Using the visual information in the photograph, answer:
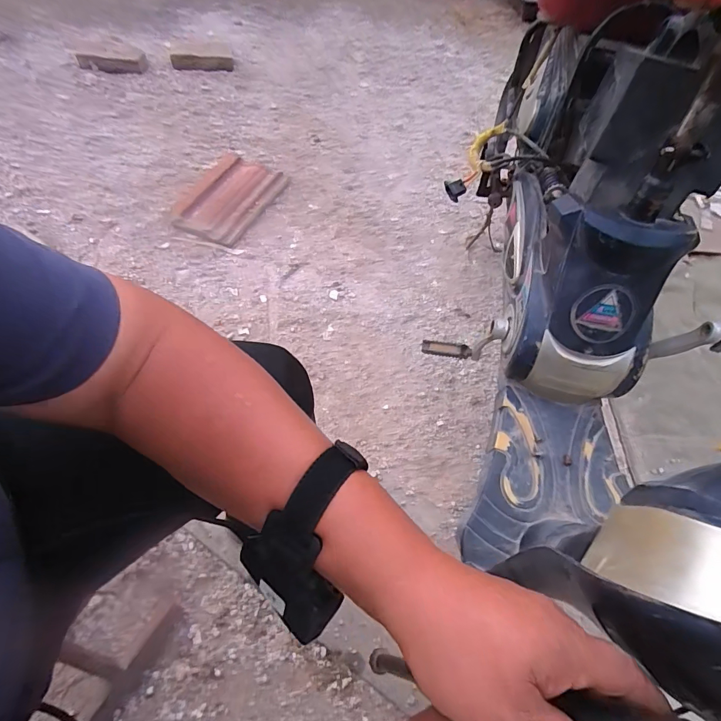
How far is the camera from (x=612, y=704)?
212mm

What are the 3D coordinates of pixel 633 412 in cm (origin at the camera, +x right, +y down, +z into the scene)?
(63.7, 12.1, 94.0)

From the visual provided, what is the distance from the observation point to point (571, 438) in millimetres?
629

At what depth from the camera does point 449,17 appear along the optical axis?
186.9 cm

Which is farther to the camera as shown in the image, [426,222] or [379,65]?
[379,65]

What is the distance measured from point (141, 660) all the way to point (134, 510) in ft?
1.474

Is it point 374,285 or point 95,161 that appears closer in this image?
point 374,285

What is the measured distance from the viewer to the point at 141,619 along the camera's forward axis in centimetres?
64.6

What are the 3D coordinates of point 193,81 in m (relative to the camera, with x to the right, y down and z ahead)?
(-0.636, -1.065, 1.596)

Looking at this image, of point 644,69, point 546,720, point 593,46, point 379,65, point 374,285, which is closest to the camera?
point 546,720

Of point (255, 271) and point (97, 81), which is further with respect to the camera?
point (97, 81)

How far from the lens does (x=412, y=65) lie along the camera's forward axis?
1.797 m

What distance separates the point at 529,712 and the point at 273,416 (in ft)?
0.626

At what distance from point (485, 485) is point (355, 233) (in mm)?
840

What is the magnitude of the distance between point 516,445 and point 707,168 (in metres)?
0.422

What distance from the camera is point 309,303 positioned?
1053 millimetres

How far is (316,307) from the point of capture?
104.5 centimetres

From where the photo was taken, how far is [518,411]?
25.51 inches

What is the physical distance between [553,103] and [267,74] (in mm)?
1407

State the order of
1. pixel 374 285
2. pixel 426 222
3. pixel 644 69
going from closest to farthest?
pixel 644 69, pixel 374 285, pixel 426 222

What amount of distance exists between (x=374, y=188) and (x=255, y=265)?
1.578 feet

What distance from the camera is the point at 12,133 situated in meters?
1.371

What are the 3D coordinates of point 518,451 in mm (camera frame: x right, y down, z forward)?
(242, 139, 619)
